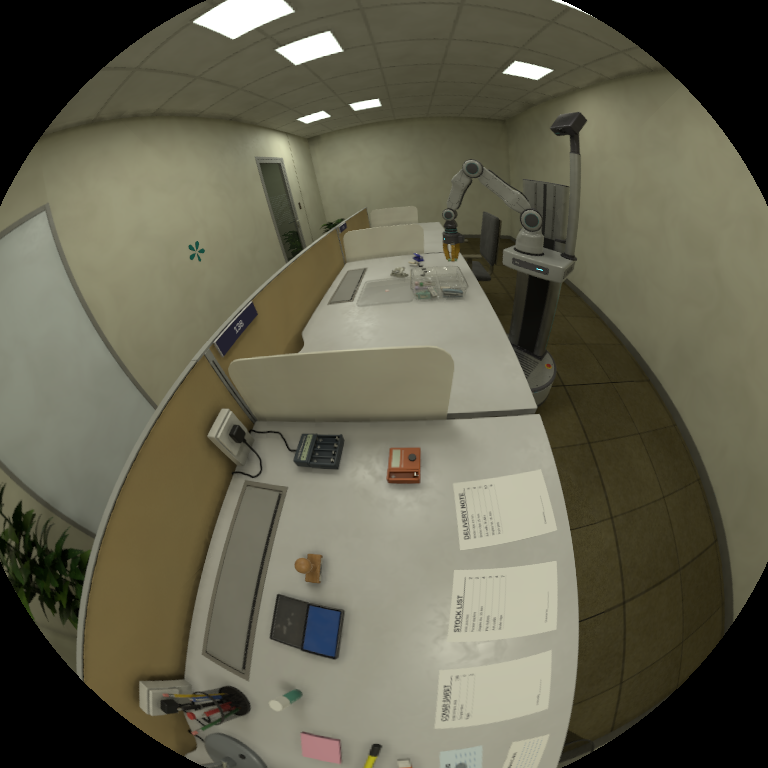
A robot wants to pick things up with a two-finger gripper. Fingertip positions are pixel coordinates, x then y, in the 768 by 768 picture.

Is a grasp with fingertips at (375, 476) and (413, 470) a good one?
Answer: No

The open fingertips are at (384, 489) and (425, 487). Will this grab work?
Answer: No

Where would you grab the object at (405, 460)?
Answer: [[384, 467], [424, 466]]

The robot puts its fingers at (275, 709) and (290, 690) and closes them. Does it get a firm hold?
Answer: Yes

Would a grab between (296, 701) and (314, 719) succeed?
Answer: No

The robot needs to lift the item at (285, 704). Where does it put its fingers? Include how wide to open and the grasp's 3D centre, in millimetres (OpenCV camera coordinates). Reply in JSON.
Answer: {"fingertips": [[275, 692], [293, 709]], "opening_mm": 45, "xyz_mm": [-170, 541, 155]}

